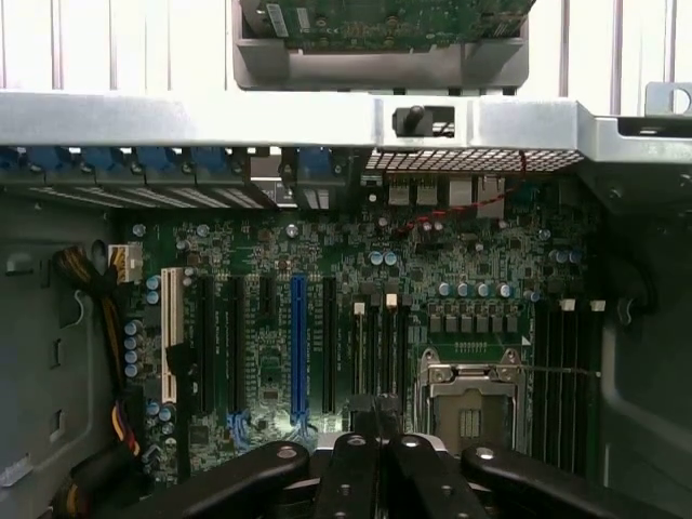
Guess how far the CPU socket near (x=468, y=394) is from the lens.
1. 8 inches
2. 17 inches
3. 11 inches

3

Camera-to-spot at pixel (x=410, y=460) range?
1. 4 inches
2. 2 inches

1

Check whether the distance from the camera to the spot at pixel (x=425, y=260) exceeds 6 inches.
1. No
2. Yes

2

